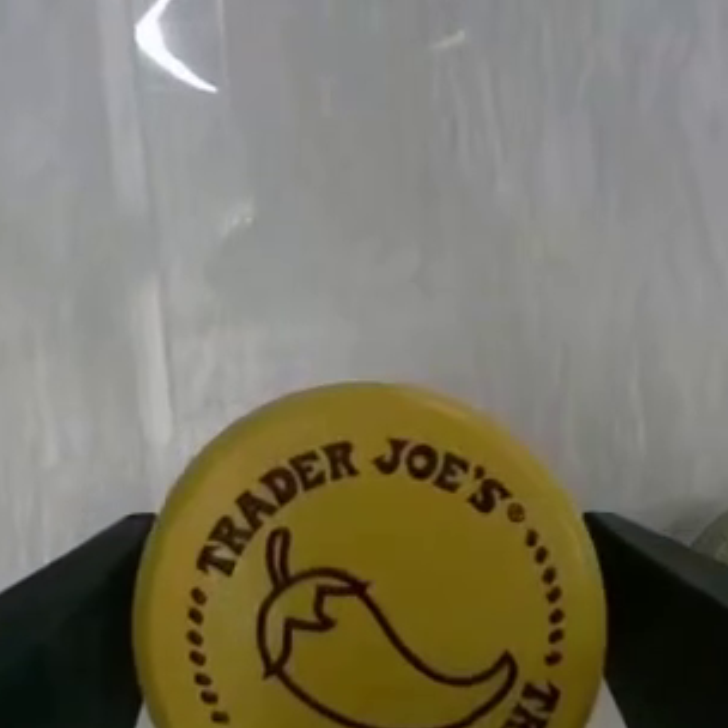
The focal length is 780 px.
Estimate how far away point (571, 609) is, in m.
0.08
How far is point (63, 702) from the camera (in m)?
0.07
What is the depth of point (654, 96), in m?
0.20
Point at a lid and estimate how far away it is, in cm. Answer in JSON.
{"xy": [369, 609], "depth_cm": 7.8}
